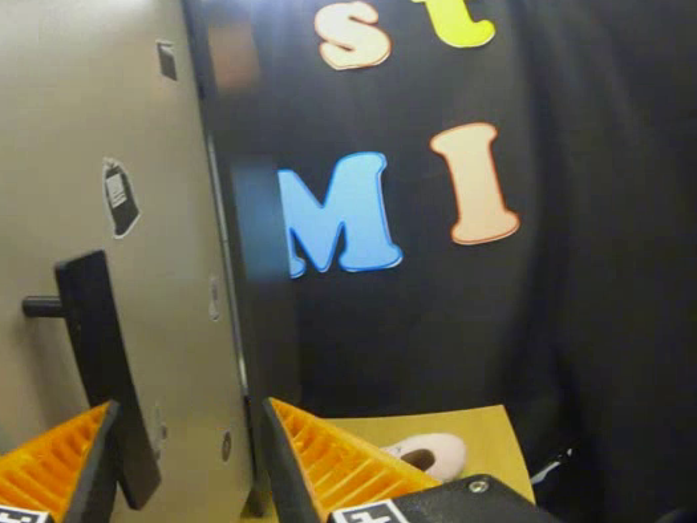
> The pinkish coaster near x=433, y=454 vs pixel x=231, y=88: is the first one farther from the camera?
yep
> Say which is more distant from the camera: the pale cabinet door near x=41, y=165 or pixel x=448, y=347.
pixel x=448, y=347
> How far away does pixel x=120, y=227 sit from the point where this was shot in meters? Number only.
0.234
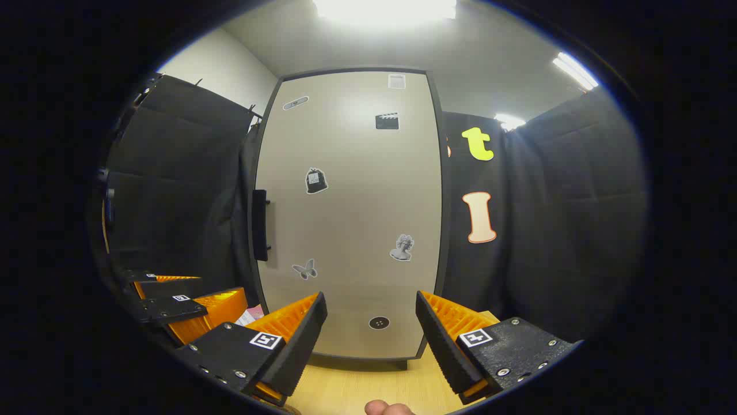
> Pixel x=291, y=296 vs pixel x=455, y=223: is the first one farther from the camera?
nope
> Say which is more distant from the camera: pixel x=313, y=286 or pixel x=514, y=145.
pixel x=514, y=145
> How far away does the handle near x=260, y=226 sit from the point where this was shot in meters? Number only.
0.294
